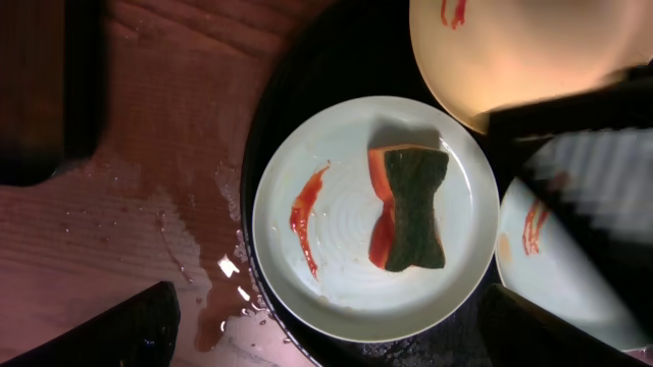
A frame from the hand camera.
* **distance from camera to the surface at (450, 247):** 0.270 m
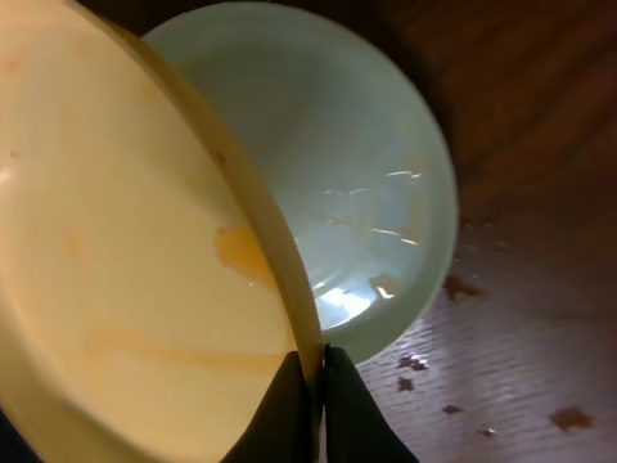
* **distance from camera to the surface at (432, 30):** 0.172 m
